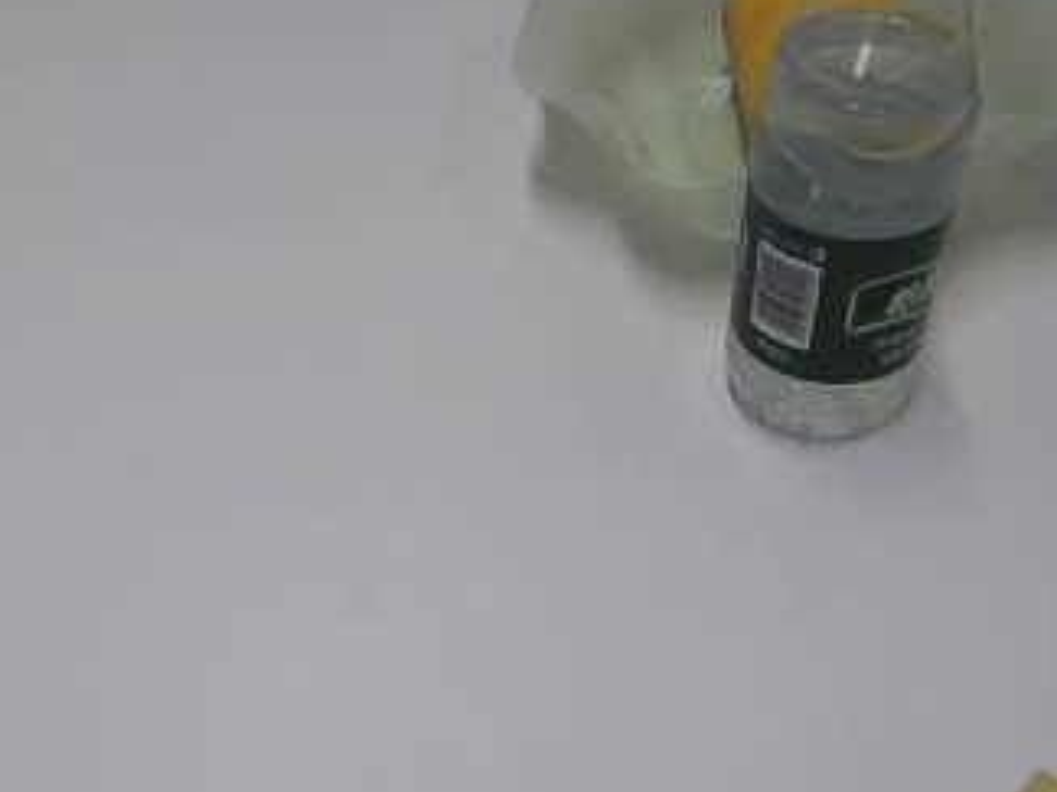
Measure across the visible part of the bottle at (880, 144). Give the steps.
Physical size ≈ 5.4 cm
Endpoints: (763, 119), (964, 162)
Apparent size = √((964 − 763)² + (162 − 119)²) = 206 px
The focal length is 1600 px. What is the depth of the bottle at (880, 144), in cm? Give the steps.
Distance from the camera = focal length × physical size ÷ apparent size = 1600 × 5.4 ÷ 206 = 41.9 cm
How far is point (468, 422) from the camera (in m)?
0.502
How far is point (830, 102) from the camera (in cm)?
41.6
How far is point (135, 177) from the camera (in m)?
0.592
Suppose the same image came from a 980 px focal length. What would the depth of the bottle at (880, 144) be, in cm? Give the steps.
Distance from the camera = focal length × physical size ÷ apparent size = 980 × 5.4 ÷ 206 = 25.7 cm
